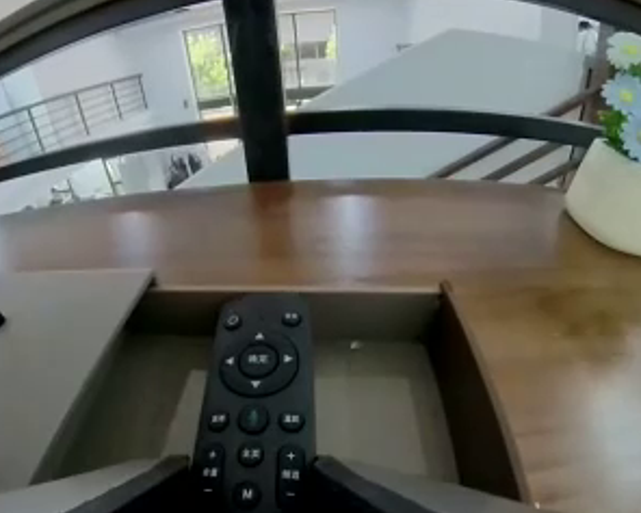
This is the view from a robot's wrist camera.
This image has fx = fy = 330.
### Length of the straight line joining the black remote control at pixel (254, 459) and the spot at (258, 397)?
0.021 m

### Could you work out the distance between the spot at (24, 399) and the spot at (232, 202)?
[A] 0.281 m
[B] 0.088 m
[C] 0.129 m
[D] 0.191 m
A

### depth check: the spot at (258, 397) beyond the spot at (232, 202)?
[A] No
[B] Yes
A

